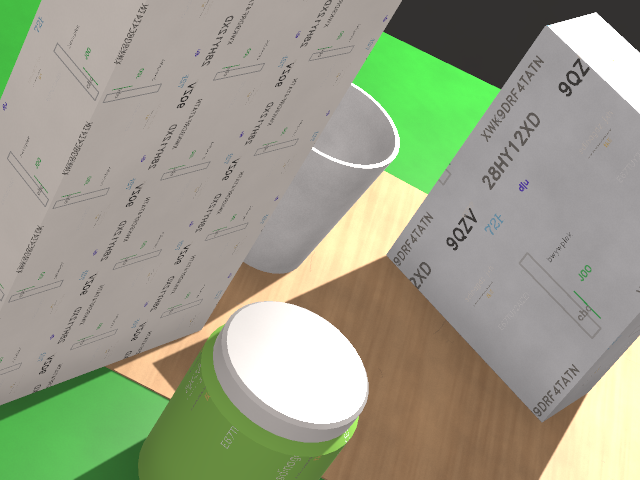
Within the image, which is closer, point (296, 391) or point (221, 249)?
point (296, 391)

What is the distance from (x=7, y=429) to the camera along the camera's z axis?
0.769m

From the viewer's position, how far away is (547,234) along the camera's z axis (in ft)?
3.040

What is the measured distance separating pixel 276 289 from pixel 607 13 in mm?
644

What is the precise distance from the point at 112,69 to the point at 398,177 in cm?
51.2

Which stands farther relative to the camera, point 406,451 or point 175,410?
point 406,451

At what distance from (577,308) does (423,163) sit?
0.772 feet

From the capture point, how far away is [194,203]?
74.5 cm

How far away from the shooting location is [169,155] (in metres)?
0.689

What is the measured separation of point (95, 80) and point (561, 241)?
1.321 feet

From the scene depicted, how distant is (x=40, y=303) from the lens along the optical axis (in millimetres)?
717

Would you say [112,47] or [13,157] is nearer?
[112,47]

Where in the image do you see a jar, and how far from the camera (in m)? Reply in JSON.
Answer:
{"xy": [260, 401], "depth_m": 0.703}

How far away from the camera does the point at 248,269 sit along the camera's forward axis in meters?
0.942

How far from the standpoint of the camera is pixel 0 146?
2.183ft

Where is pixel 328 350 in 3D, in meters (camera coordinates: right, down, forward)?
(0.004, 0.057, 0.750)

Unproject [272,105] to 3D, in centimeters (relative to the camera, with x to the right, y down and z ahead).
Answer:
(-2.3, -6.6, 72.0)

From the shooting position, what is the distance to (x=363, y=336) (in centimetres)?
94.7
